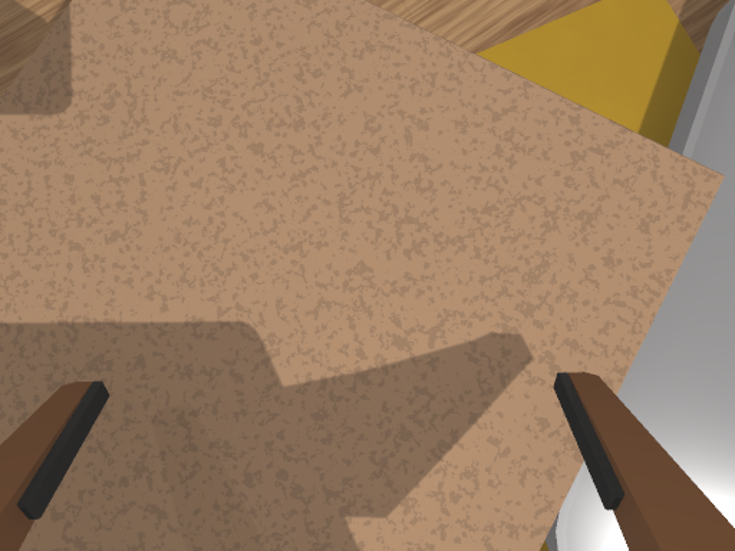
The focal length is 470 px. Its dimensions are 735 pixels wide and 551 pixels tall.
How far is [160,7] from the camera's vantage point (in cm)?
13.6

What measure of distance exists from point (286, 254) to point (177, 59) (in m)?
0.066

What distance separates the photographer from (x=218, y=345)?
0.394ft

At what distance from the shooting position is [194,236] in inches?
4.92

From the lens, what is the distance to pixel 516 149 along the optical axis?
0.125 m

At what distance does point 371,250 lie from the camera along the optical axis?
0.123 metres

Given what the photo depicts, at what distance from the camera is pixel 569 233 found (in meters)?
0.121

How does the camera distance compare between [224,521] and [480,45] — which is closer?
[224,521]

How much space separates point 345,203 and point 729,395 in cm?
18.0

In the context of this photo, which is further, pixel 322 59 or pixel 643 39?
pixel 643 39

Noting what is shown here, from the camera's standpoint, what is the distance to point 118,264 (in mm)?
125

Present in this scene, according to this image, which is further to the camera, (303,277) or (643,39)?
(643,39)

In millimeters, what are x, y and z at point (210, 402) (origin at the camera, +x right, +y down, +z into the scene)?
(-40, 32, 118)

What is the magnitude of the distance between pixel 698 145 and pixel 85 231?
0.793 feet

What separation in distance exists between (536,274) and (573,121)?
44mm

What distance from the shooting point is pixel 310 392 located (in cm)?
11.7

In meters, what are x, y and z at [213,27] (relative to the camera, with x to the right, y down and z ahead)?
(-0.044, -0.071, 0.135)
